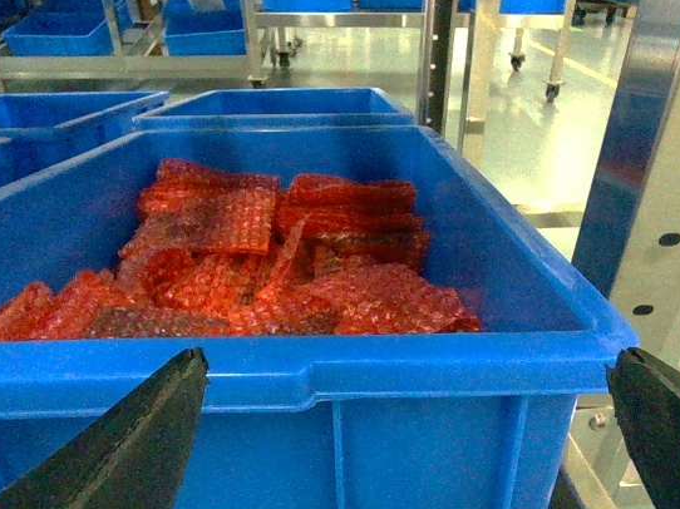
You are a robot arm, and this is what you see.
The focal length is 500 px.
Which one is less deep in the scene, pixel 653,152 or pixel 664,352? Reply in plain English. Answer: Pixel 653,152 is in front.
What's the camera depth reading for pixel 650,127? [millimeters] A rough figure will do. Reply in plain English. Answer: Roughly 244 millimeters.
How far does pixel 493,28 lie from the point of view of this shot? [millimeters] A rough figure will do. Reply in plain English. Answer: Looks like 820 millimeters.
Which is the closer of the two, pixel 43,112 or pixel 423,273? Reply in plain English. Answer: The nearer one is pixel 423,273.
what is distance of pixel 70,401 to the camera
[millimeters] A rough figure will do. Reply in plain English. Answer: It's roughly 166 millimeters from the lens.
Between pixel 43,112 and pixel 70,401, how far is it? [millimeters] A rough figure will do. Reply in plain English. Answer: About 1081 millimeters apart.
